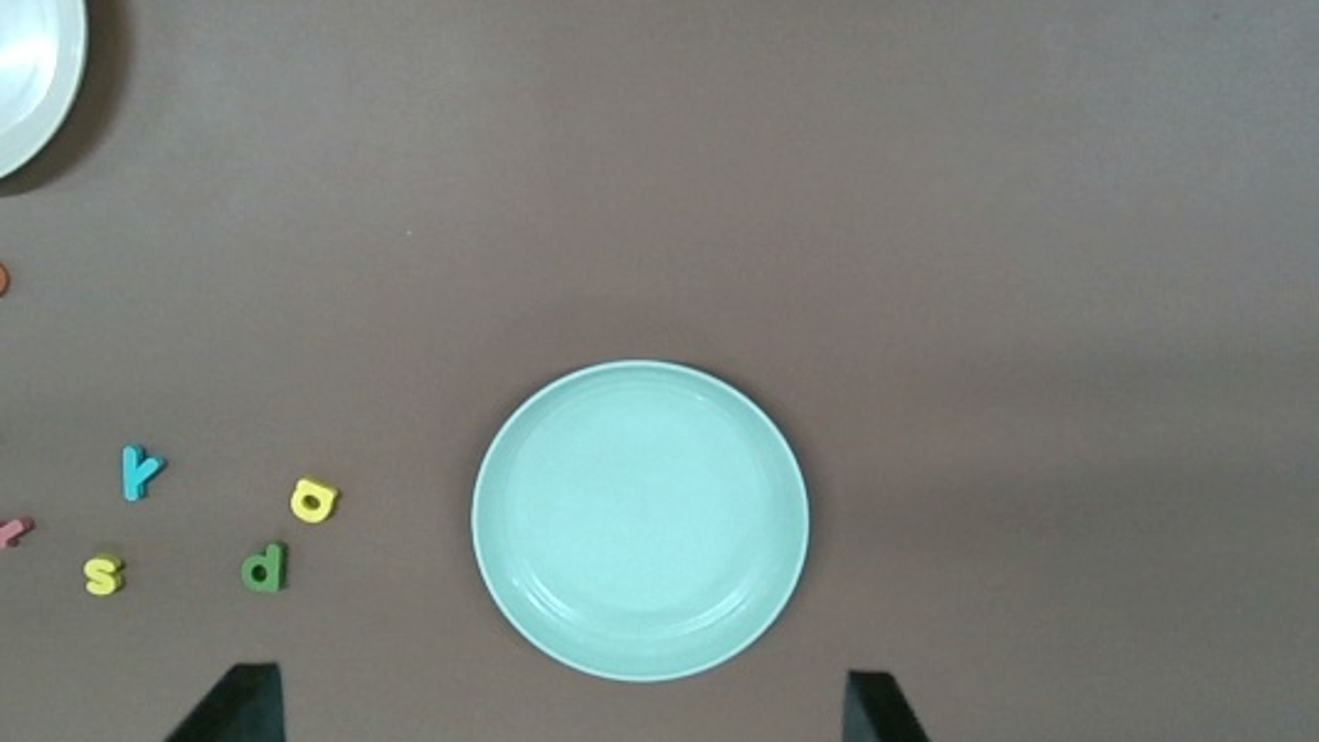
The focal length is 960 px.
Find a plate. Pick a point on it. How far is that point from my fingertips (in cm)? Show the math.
Where the fingertips would meet: at (571, 691), depth ~ 16.4 cm
Plate: at (642, 506), depth ~ 58.3 cm
Forward = object depth - fingertip depth = 58.3 - 16.4 = 41.9 cm
Right of the fingertips ~ 1.5 cm
Down from the fingertips ~ 3.9 cm
Straight-line distance = sqrt(forward**2 + right**2 + down**2) = sqrt(41.9**2 + 1.5**2 + 3.9**2) = 42.1 cm
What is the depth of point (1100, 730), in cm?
59.7
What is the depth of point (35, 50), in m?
0.556
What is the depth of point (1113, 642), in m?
0.587
